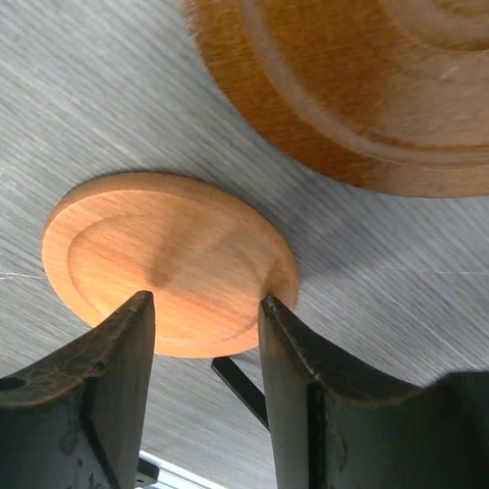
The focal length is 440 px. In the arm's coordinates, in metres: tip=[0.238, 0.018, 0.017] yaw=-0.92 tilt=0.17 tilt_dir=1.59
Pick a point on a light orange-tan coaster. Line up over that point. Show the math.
Light orange-tan coaster: pixel (169, 255)
Going straight down, the gripper lands at: (207, 291)
Offset right in the picture ≈ -0.011 m
Offset up in the picture ≈ 0.016 m
Picture right, in the arm's axes = (cos(yaw), sin(yaw)) = (cos(-0.92), sin(-0.92)) = (0.606, -0.796)
Picture up, in the arm's axes = (-sin(yaw), cos(yaw)) = (0.796, 0.606)
Move = offset right · picture right + offset up · picture up = -0.011 · (0.606, -0.796) + 0.016 · (0.796, 0.606) = (0.006, 0.018) m
Goal = tip + move = (0.238, 0.018) + (0.006, 0.018) = (0.244, 0.036) m
Distance to move = √(0.006² + 0.018²) = 0.019 m
Already lined up (within 0.02 m)? 0.019 < 0.02, so yes
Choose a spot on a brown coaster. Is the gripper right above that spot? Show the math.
Brown coaster: pixel (439, 82)
Going straight down, the gripper lands at: (207, 291)
Offset right in the picture ≈ 0.050 m
Offset up in the picture ≈ 0.080 m
Picture right, in the arm's axes = (cos(yaw), sin(yaw)) = (cos(-0.92), sin(-0.92)) = (0.606, -0.796)
Picture up, in the arm's axes = (-sin(yaw), cos(yaw)) = (0.796, 0.606)
Move = offset right · picture right + offset up · picture up = 0.050 · (0.606, -0.796) + 0.080 · (0.796, 0.606) = (0.094, 0.009) m
Goal = tip + move = (0.238, 0.018) + (0.094, 0.009) = (0.332, 0.027) m
Distance to move = √(0.094² + 0.009²) = 0.094 m
Lined up (within 0.02 m)? 0.094 ≥ 0.02, so no
